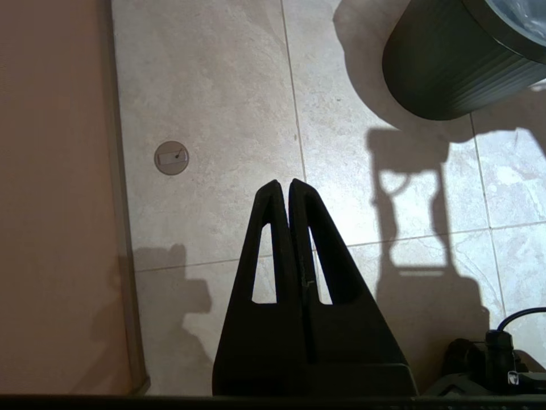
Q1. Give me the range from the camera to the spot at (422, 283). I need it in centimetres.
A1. 63.2

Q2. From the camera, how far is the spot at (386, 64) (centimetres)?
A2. 64.5

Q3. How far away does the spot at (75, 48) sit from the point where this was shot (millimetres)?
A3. 468

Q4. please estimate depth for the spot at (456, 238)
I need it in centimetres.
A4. 64.4

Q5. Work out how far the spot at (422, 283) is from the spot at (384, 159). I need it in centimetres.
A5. 21.9

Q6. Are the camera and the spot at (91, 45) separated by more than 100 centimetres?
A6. nope

